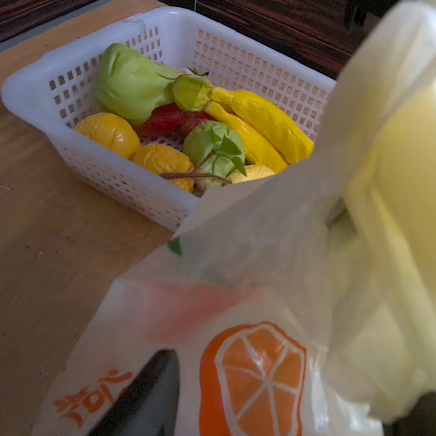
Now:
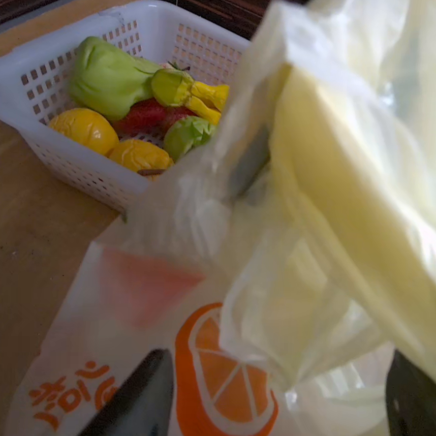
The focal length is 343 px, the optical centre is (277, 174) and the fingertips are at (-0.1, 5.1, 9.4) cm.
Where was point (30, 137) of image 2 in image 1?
[57, 140]
